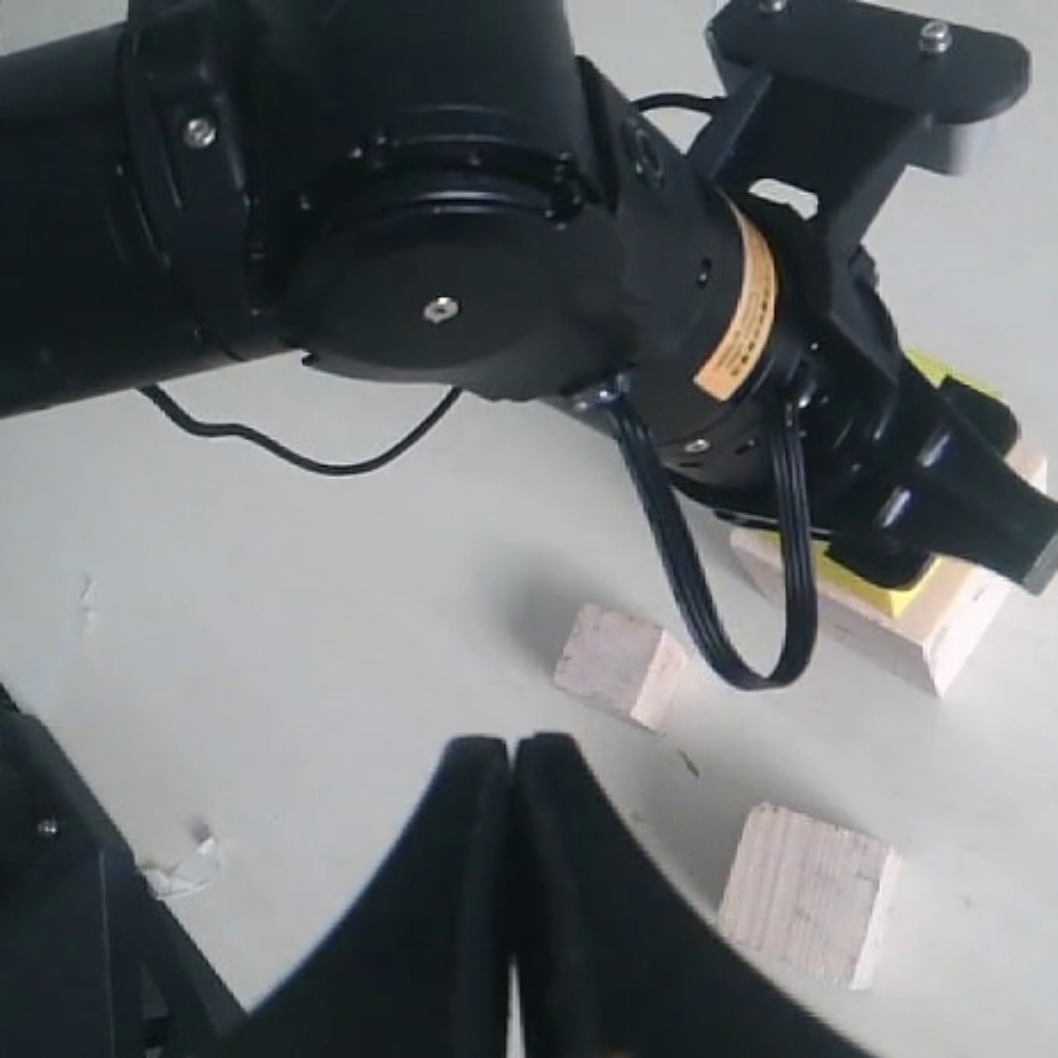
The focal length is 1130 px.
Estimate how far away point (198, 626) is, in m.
0.632
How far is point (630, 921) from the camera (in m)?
0.081
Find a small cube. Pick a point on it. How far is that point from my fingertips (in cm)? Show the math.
Where the fingertips would meet: pixel (512, 822), depth ≈ 12.0 cm
Small cube: pixel (809, 891), depth ≈ 40.1 cm
Ahead = object depth − fingertip depth = 40.1 − 12.0 = 28.1 cm
Right of the fingertips ≈ 10.9 cm
Down from the fingertips ≈ 10.3 cm
Straight-line distance = √(ahead² + right² + down²) = √(28.1² + 10.9² + 10.3²) = 31.9 cm
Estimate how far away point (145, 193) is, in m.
0.195
